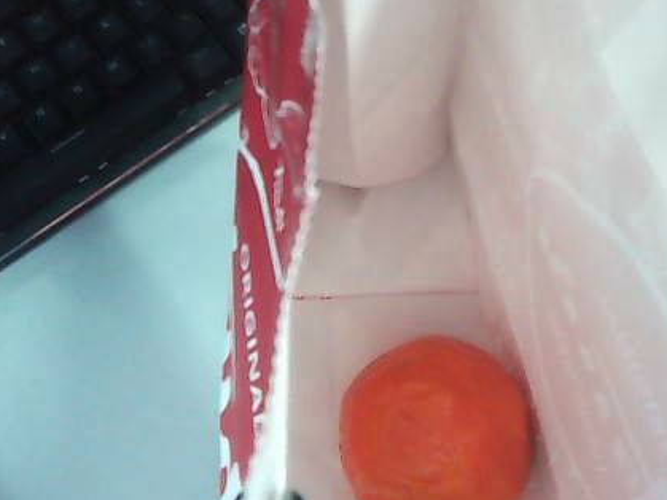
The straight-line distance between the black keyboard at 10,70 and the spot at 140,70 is 6.0cm.
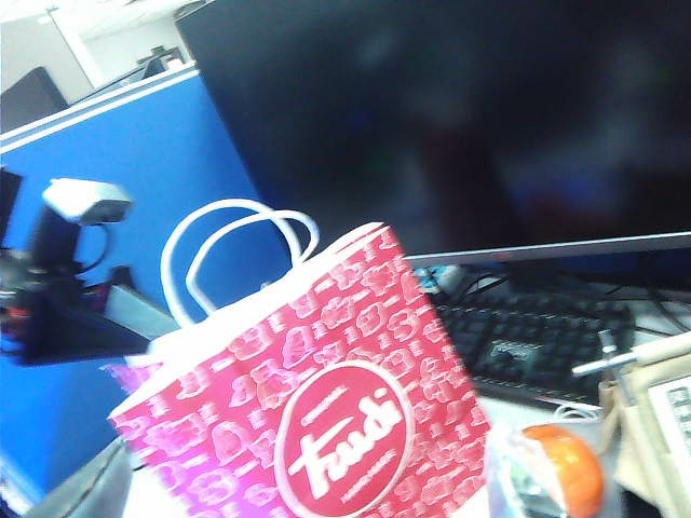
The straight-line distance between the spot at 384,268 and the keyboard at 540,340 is 27.6cm.
